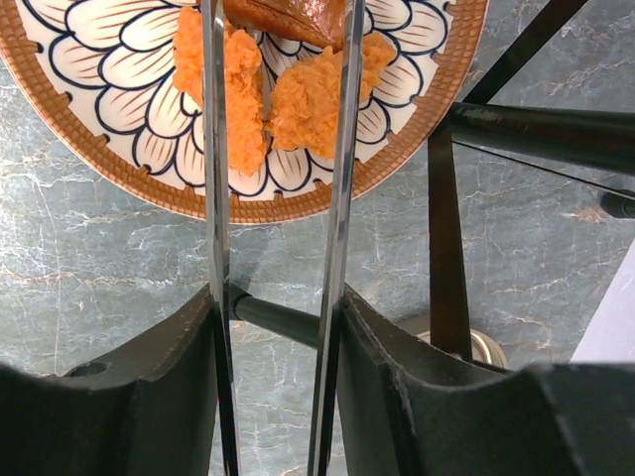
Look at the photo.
Measure the straight-line distance from the surface at (509, 175) to the surface at (81, 136). Measure in meters. Round it.
Answer:
about 0.24 metres
How far away from the viewer does the surface at (46, 277) sit? Measure in meters. Round it.
Answer:
about 0.22 metres
So how far away from us is the surface at (81, 136) in this picture? Measure in meters. Round it.
Answer:
about 0.17 metres
Is the surface at (21, 349) more in the foreground than the surface at (132, 33)?
Answer:
no
What distance separates the surface at (21, 349) from the surface at (273, 195)? Measure in meters. Round it.
Answer:
about 0.17 metres
For this image, is the camera closer to the surface at (273, 195) or not, when compared with the surface at (509, 175)?
Answer:
yes
Not the pixel distance, the real one: how far is the surface at (132, 33) from the surface at (46, 277)? Measure in meters. Round it.
Answer:
about 0.13 metres
What's the z-distance of the surface at (149, 73) from the camera? Measure in meters. Round it.
Answer:
about 0.19 metres
